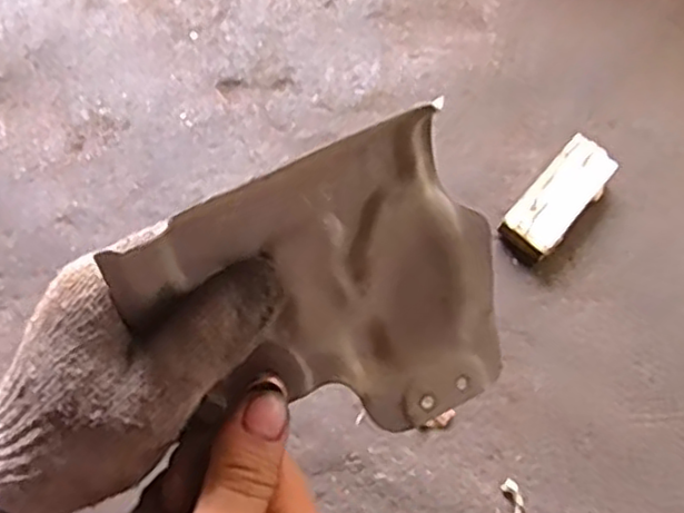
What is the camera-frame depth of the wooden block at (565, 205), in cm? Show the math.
Opposite edges: (603, 148), (514, 250)
Real span across the line of sight: about 15.5 cm
Apparent span = sqrt((603 - 514)^2 + (250 - 148)^2) = 135 px
Focal length: about 730 px
Distance = focal length * real span / apparent span = 730 * 15.5 / 135 = 83.8 cm
